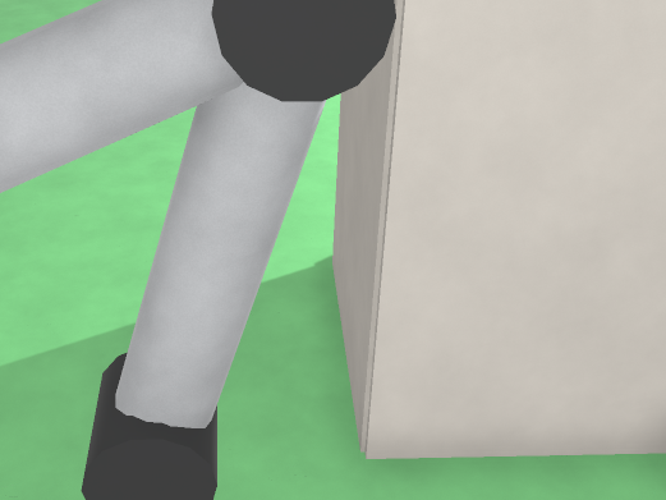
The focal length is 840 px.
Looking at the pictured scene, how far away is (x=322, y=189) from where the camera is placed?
106.1 centimetres

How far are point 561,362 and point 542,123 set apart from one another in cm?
19.7

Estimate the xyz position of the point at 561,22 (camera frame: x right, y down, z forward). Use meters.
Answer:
(0.134, -0.133, 0.496)

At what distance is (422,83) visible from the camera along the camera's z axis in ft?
1.669

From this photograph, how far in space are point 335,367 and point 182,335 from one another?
386 mm

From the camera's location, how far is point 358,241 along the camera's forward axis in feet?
2.230

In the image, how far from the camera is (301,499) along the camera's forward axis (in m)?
0.632

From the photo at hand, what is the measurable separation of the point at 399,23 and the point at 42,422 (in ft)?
1.429

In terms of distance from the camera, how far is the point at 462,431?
2.173 feet

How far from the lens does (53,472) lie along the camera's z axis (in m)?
0.642

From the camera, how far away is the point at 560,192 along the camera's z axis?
1.826ft

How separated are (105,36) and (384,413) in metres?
0.415

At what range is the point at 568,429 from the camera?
0.670m

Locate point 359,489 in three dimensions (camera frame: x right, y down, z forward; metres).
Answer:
(0.020, 0.182, 0.643)

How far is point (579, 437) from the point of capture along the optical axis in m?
0.676

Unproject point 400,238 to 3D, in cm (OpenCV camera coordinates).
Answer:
(4.5, -0.8, 56.5)

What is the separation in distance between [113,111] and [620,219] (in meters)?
0.378
